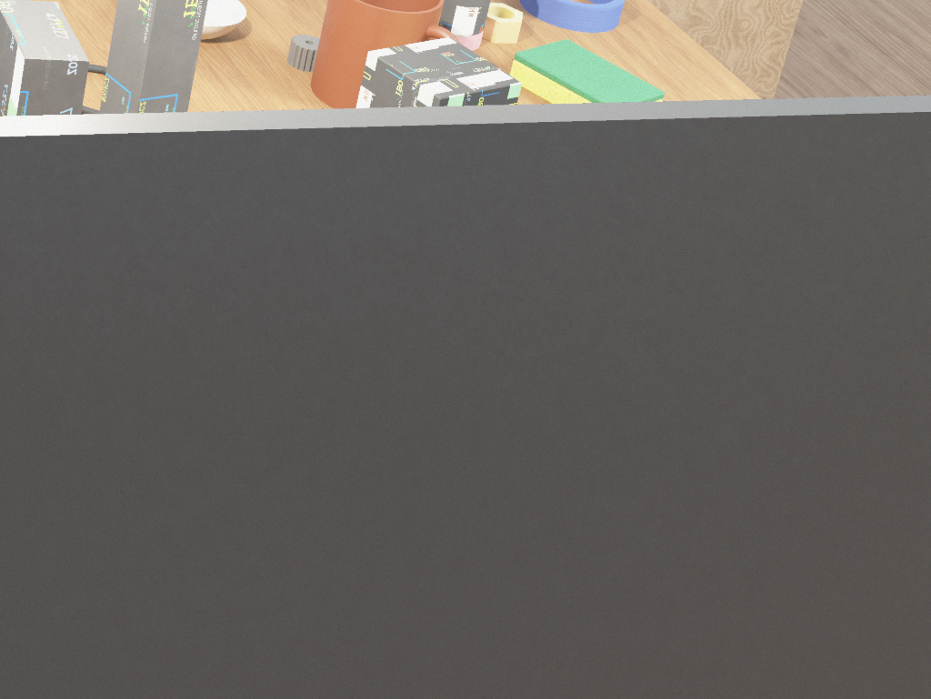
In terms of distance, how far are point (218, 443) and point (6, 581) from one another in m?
0.131

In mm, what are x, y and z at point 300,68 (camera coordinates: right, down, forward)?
(-135, -229, 2166)

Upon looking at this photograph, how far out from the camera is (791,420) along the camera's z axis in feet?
5.257

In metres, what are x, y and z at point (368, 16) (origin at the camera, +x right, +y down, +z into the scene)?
(-0.076, -0.259, 2.072)

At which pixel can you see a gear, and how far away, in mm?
(303,52), 2159 mm

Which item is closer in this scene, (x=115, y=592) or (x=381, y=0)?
(x=115, y=592)

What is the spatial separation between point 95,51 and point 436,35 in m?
0.272

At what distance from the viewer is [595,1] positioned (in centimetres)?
243.2

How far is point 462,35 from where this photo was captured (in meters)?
2.261

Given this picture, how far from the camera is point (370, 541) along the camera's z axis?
1.493m

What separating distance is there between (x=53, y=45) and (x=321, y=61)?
0.458 metres

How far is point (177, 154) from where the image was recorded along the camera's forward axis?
1290 millimetres

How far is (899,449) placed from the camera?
1.664 meters

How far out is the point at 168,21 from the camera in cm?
180.1

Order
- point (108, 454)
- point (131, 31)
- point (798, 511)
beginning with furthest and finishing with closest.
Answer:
point (131, 31) → point (798, 511) → point (108, 454)

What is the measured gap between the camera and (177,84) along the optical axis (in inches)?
72.30

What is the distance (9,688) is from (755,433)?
470mm

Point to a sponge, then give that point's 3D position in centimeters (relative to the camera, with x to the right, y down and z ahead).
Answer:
(577,76), at (9.4, -22.7, 221.2)

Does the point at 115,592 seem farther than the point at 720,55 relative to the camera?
No
